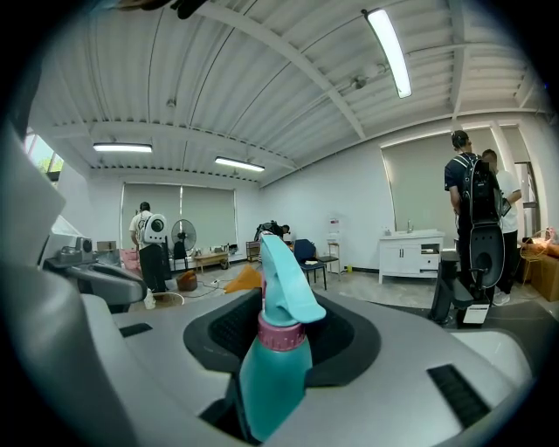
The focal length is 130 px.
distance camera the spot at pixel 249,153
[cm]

265.8 cm

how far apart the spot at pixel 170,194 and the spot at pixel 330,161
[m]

4.570 m

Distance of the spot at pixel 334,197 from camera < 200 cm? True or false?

False

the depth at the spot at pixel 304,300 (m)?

0.072 m

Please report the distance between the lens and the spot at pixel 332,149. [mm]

2739 mm

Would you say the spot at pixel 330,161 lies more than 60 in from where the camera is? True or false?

True

